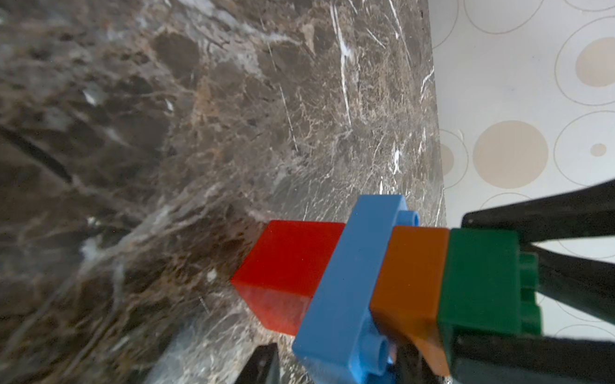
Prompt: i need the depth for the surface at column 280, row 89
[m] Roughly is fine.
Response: Somewhere near 0.15 meters.

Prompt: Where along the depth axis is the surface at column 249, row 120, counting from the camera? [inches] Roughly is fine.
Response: The surface at column 249, row 120 sits about 5 inches away.

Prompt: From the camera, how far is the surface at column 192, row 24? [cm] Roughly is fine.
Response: The depth is 11 centimeters.

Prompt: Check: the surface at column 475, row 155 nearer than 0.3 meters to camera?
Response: nope

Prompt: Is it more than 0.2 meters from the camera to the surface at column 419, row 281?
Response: nope

